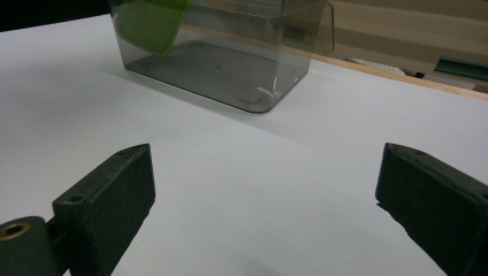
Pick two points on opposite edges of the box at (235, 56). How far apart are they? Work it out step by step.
Actual size ~ 24.9 cm
Opposite edges: (122, 56), (311, 56)
Size in pixels = 311 - 122 = 189 px
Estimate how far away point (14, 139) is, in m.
0.213
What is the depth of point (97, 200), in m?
0.062
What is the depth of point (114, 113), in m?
0.255
